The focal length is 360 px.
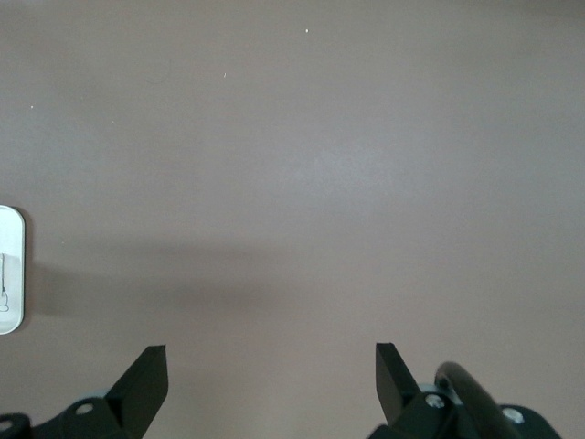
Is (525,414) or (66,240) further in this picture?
(66,240)

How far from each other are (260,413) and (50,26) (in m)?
0.752

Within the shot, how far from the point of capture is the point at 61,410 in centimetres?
62.1

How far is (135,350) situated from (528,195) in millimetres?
744

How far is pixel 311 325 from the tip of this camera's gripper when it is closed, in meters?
0.477

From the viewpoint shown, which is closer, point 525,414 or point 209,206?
point 525,414

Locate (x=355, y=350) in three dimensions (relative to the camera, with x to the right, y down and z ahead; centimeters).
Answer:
(10.8, 23.1, 62.7)

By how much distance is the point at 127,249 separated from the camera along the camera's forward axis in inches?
23.85

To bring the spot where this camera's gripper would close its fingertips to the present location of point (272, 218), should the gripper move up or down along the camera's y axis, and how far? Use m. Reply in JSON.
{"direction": "up", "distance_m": 0.065}

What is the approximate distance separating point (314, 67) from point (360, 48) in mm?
84

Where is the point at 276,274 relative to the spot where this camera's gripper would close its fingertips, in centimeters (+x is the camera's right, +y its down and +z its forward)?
(-2.1, 3.4, 45.1)

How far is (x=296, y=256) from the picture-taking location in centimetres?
61.4

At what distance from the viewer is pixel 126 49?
0.585 metres

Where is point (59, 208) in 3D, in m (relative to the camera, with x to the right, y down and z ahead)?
(-0.401, -0.022, 0.599)

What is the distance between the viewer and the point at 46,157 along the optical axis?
59.3 centimetres

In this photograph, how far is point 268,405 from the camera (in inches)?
24.81

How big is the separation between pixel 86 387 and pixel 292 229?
1.508 ft

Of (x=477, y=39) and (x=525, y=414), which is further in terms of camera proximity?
(x=477, y=39)

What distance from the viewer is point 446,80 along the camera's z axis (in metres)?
0.601

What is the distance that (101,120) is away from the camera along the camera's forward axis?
0.591 m

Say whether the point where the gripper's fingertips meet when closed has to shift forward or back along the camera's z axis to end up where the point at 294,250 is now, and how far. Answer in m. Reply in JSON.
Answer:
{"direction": "forward", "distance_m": 0.449}

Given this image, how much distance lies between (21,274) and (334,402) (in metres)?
0.588

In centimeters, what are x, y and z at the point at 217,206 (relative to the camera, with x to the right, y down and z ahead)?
(-13.2, -2.5, 60.5)

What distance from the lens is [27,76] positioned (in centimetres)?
58.4

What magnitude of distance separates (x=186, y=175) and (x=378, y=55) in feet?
1.258
